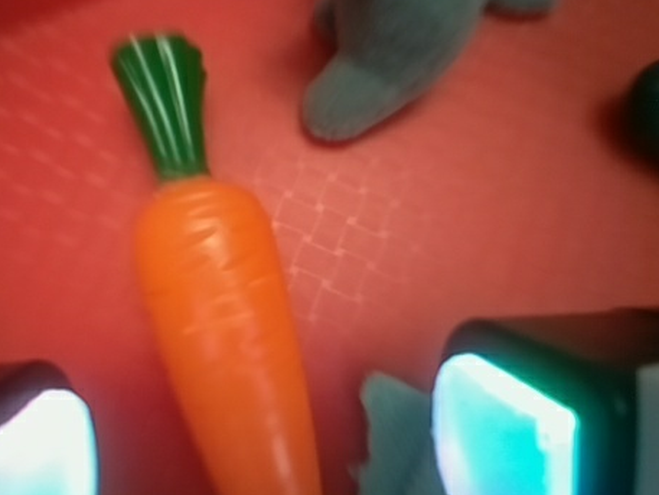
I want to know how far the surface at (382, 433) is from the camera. About 4.4 in
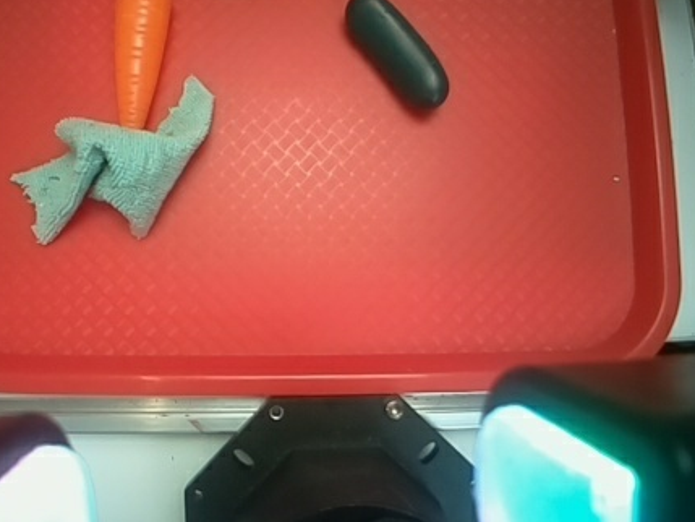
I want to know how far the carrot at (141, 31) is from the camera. About 10.5 in
